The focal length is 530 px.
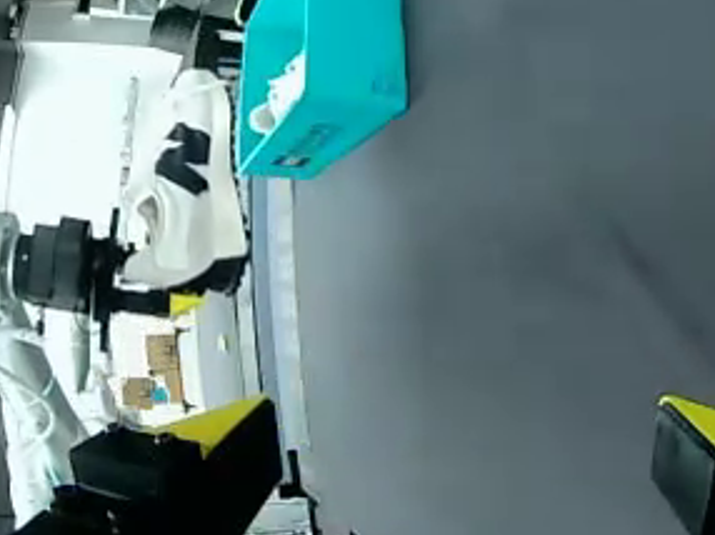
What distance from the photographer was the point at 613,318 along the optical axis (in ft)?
1.193

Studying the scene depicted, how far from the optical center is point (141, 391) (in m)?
4.316

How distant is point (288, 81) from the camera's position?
2.460ft

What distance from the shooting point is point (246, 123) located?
36.25 inches

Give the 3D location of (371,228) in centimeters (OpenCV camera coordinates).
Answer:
(1.9, -5.4, 73.5)

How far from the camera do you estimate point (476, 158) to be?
0.513 meters

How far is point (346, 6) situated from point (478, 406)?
1.655 ft

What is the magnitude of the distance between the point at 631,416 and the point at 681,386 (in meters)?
0.054

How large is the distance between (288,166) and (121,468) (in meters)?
0.824

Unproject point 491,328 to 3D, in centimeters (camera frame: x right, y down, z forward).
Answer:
(13.0, 6.1, 50.2)

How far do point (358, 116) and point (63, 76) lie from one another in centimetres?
493.0

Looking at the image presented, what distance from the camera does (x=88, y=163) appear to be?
14.148 ft

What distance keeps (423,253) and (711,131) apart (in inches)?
14.66

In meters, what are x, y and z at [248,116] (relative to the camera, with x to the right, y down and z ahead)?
(-0.207, -0.269, 0.923)

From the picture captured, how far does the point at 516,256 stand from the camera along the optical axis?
46.4cm

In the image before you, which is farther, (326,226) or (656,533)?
(326,226)

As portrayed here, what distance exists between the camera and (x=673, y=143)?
0.305 metres

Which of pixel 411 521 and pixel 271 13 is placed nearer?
pixel 411 521

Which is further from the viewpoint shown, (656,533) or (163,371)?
(163,371)

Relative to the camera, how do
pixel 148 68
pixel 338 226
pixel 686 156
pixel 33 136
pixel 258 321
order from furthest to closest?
pixel 148 68 → pixel 33 136 → pixel 258 321 → pixel 338 226 → pixel 686 156

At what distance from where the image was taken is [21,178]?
159.84 inches

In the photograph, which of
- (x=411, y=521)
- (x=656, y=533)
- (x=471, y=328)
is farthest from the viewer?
(x=411, y=521)

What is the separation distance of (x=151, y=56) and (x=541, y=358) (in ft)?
17.124
